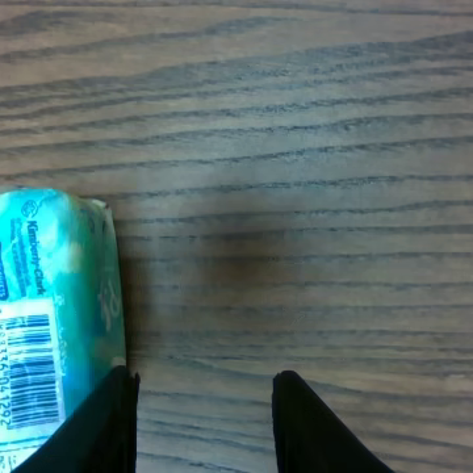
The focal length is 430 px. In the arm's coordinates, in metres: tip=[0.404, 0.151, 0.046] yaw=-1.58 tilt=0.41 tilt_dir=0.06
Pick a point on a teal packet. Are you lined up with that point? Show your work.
Teal packet: pixel (41, 284)
Spot straight below the gripper: (222, 332)
Gap right in the image ≈ -0.042 m
Gap up in the image ≈ 0.023 m
Image right, in the arm's axes = (cos(yaw), sin(yaw)) = (cos(-1.58), sin(-1.58)) = (-0.009, -1.000)
Image up, in the arm's axes = (-sin(yaw), cos(yaw)) = (1.000, -0.009)
Move = gap right × image right + gap up × image up = -0.042 × (-0.009, -1.000) + 0.023 × (1.000, -0.009) = (0.023, 0.042) m
Target = tip + move = (0.404, 0.151) + (0.023, 0.042) = (0.427, 0.193) m
Distance to move = √(0.023² + 0.042²) = 0.048 m
Lined up (within 0.02 m)? 0.048 ≥ 0.02, so no
